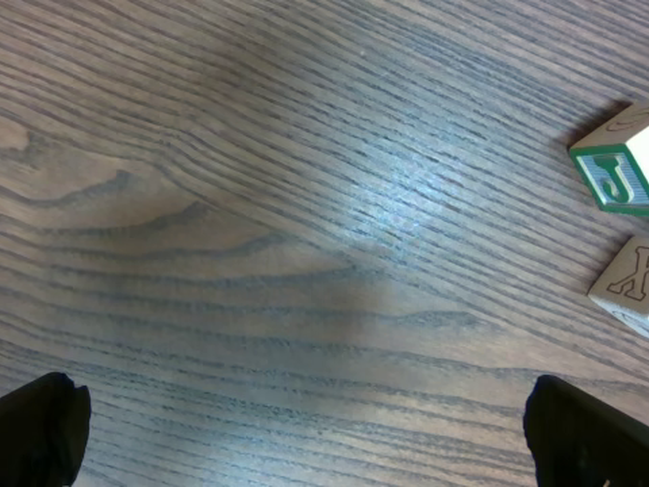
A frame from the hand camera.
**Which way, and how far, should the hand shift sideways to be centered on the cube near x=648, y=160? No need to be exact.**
From here, 11cm right.

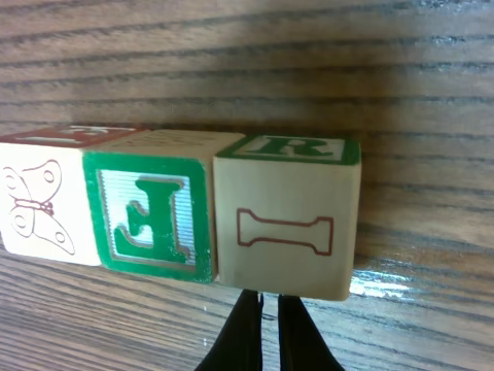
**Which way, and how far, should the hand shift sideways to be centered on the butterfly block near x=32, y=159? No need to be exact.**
From here, 6cm left.

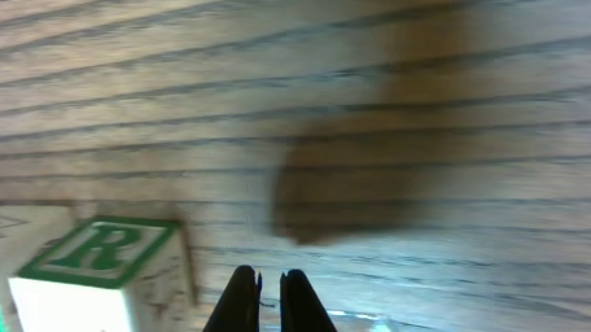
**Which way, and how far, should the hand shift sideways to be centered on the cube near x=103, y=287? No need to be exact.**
From here, 4cm left.

